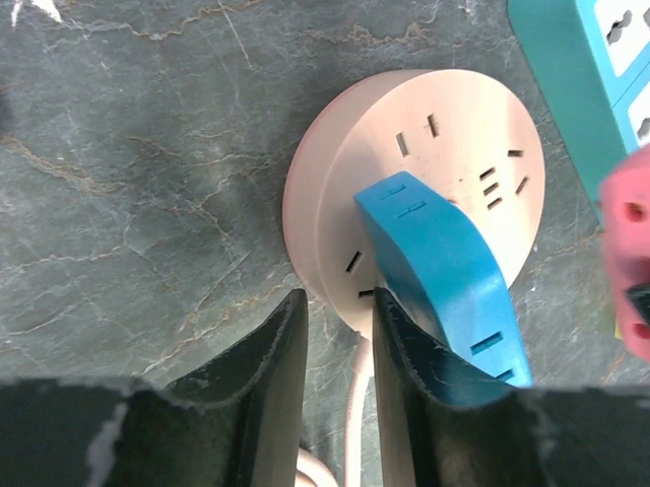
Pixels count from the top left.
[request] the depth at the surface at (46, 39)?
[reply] 11.7 centimeters.
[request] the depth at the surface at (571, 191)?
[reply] 22.6 centimeters.
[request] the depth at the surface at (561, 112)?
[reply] 19.9 centimeters.
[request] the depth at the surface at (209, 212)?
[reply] 14.7 centimeters.
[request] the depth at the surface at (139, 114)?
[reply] 13.1 centimeters.
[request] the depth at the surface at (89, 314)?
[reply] 13.9 centimeters.
